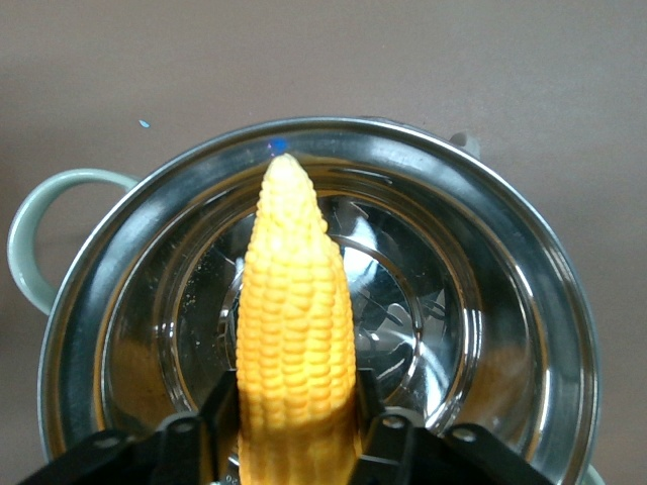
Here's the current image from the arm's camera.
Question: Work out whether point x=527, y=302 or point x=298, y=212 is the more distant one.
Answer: Point x=527, y=302 is the farther one.

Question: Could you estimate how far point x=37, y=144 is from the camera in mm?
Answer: I'd estimate 270 mm.

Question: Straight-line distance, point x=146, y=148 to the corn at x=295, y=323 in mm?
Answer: Roughly 204 mm.

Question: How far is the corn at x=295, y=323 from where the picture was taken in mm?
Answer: The depth is 135 mm.

